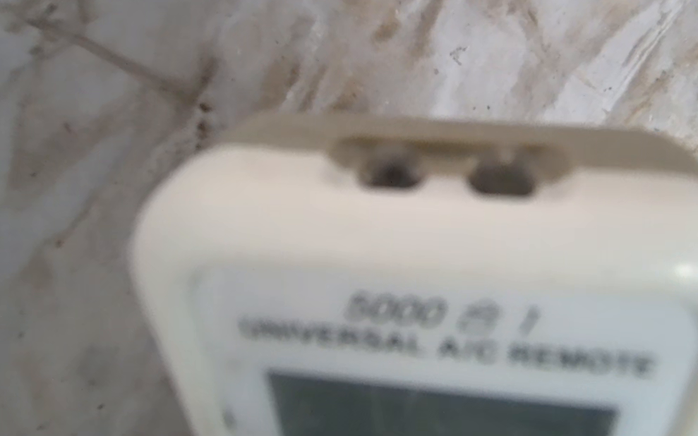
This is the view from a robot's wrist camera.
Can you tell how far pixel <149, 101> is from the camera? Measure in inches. That's 4.3 in.
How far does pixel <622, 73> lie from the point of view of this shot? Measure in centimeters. 11.3 cm from the camera.
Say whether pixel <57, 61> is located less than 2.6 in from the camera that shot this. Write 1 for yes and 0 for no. 0
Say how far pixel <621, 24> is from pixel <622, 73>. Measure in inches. That's roughly 0.5 in.
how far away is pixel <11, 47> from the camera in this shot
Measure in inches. Roughly 4.2 in from the viewpoint.
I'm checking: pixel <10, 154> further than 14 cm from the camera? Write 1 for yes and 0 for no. 0
